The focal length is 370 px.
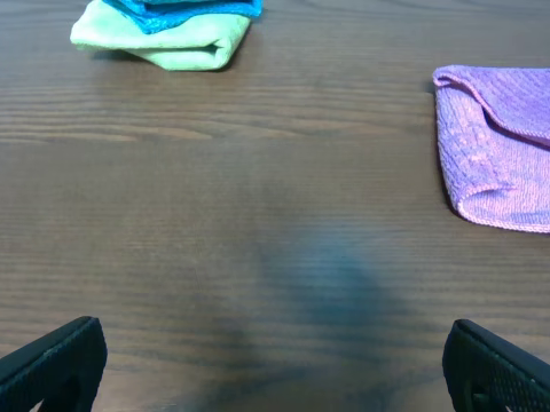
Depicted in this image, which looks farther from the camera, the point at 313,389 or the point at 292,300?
the point at 292,300

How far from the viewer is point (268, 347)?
0.677 ft

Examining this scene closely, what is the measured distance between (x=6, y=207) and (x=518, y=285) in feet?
1.15

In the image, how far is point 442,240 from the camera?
24.9cm

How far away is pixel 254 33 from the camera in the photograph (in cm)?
41.0

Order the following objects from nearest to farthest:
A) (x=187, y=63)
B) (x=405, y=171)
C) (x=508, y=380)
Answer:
(x=508, y=380) < (x=405, y=171) < (x=187, y=63)

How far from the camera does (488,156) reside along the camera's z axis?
0.29 m

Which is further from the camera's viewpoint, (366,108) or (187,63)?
(187,63)

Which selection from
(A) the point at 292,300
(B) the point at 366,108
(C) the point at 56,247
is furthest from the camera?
(B) the point at 366,108

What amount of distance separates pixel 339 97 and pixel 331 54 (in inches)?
2.88

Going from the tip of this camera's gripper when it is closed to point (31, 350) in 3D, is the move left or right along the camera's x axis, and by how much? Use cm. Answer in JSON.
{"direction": "left", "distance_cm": 4.6}

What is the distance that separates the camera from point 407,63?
0.38 m

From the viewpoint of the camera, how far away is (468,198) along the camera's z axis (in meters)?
0.27

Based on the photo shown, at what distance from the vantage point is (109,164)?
0.954 ft

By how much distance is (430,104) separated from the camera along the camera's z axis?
336 mm

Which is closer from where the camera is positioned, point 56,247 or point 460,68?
point 56,247

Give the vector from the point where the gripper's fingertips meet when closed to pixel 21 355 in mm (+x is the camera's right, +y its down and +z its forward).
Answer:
(-46, -5, -26)

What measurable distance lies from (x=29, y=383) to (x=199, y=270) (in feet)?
0.55

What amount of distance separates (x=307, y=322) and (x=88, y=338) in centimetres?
14.6

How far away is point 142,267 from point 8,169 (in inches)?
5.90

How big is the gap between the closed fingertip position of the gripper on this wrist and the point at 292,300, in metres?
0.13

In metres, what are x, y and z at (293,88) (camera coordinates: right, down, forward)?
(0.018, -0.110, 0.349)

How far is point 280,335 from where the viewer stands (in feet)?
0.69

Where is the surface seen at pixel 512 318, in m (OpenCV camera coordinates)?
(0.139, 0.066, 0.216)

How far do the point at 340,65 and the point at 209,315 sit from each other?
0.28 metres

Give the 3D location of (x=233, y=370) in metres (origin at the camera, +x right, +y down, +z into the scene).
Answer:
(-0.023, 0.088, 0.199)

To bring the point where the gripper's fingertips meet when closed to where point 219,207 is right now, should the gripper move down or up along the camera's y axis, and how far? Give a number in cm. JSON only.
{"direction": "up", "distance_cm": 3.3}
